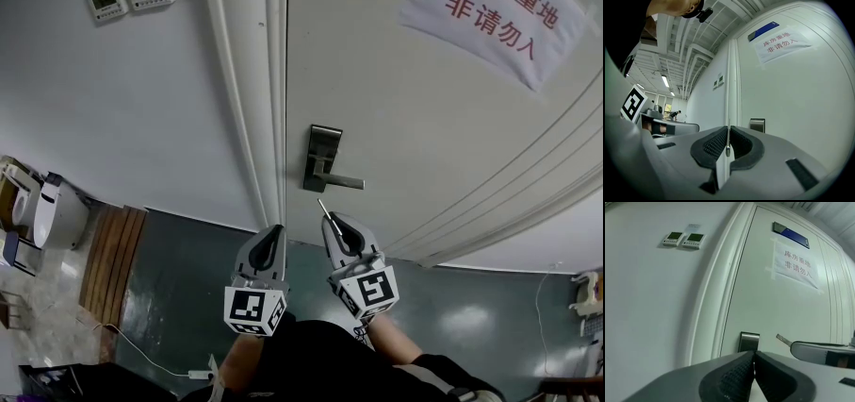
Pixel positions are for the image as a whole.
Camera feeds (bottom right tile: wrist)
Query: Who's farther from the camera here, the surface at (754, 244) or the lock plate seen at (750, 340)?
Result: surface at (754, 244)
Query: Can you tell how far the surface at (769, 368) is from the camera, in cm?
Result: 6.8
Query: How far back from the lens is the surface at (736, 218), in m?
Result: 0.431
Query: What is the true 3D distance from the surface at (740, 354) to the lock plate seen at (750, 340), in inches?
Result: 9.3
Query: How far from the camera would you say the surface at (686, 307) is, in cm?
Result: 33.0
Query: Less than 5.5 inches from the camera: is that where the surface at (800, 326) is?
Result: nope
